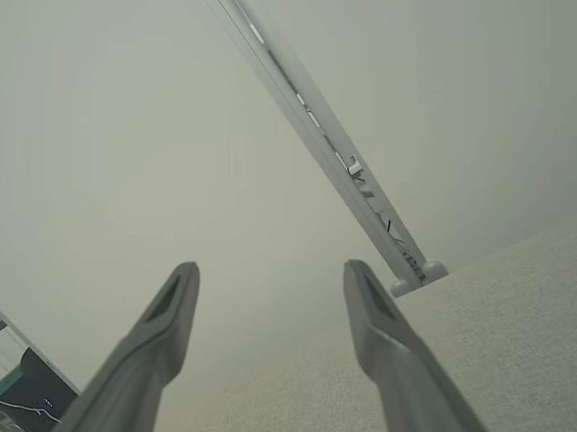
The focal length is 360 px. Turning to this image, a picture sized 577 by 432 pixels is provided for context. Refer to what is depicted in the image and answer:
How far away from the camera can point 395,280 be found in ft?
2.408

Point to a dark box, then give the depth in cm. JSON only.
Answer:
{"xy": [33, 394], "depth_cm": 147.9}

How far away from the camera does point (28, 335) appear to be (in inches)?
37.81

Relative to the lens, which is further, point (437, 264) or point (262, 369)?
point (437, 264)

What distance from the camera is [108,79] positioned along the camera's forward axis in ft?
2.211

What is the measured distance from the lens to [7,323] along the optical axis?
0.962 meters

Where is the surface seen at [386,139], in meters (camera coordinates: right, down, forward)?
(0.171, -0.134, 0.647)

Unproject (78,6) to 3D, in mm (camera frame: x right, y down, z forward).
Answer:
(-389, -390, 630)

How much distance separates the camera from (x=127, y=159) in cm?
73.0

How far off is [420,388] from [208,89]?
66.6 centimetres

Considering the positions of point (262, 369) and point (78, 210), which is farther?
point (78, 210)

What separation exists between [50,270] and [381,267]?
791mm

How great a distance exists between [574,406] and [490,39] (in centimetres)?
53.5

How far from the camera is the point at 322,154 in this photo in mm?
672

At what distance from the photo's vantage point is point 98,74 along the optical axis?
2.204 ft

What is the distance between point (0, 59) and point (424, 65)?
0.822m

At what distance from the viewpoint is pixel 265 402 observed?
0.417 metres

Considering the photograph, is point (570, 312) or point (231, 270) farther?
point (231, 270)
